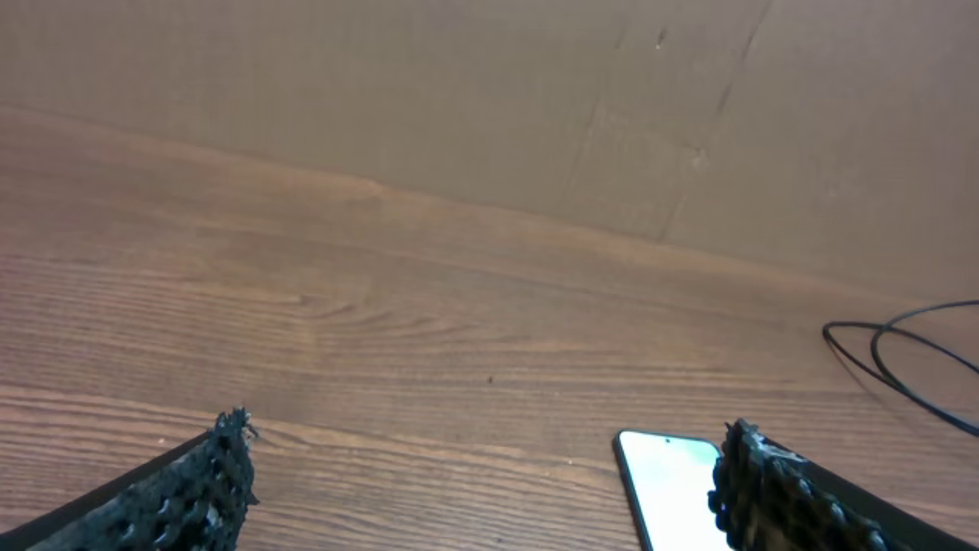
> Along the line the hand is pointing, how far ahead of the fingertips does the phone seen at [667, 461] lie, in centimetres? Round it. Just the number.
17
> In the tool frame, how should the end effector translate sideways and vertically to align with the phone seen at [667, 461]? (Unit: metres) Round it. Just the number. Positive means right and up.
[0.12, -0.18]
